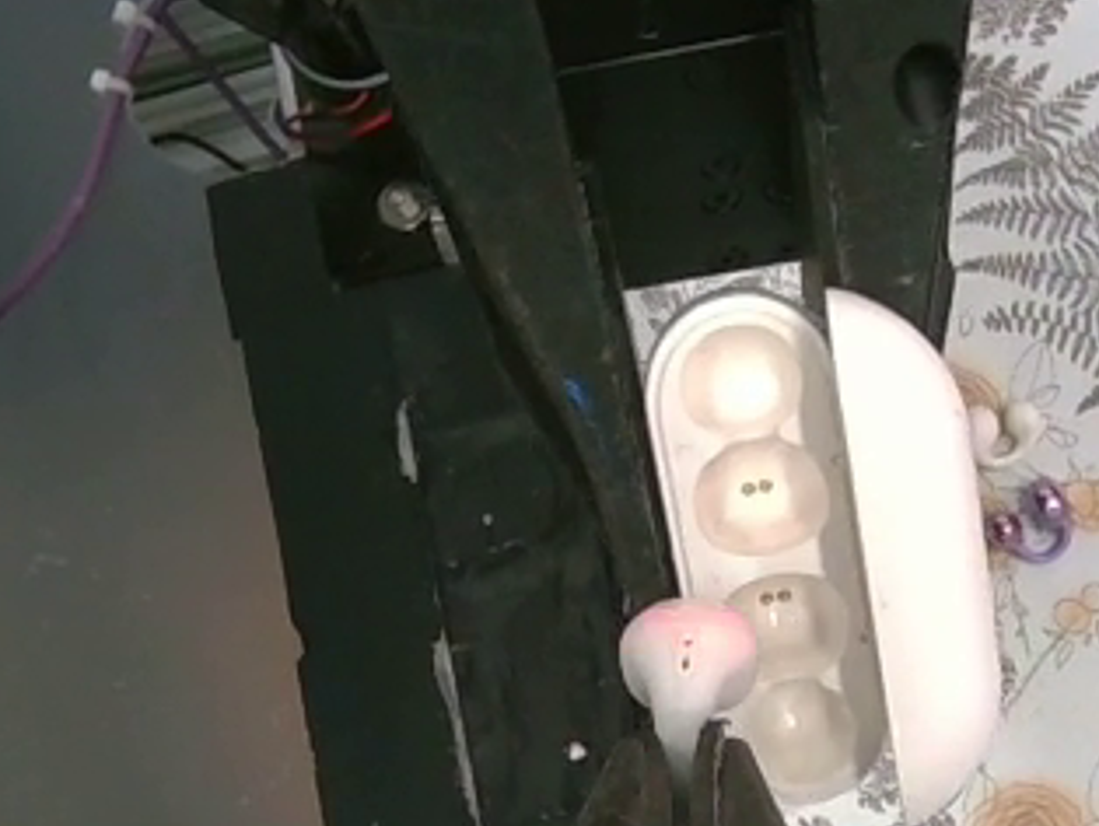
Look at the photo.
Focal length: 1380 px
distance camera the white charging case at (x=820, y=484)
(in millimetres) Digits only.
171
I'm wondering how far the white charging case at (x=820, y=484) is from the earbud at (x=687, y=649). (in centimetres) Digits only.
3.4
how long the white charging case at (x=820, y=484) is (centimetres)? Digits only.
5.9
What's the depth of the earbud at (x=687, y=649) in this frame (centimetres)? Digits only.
14.9
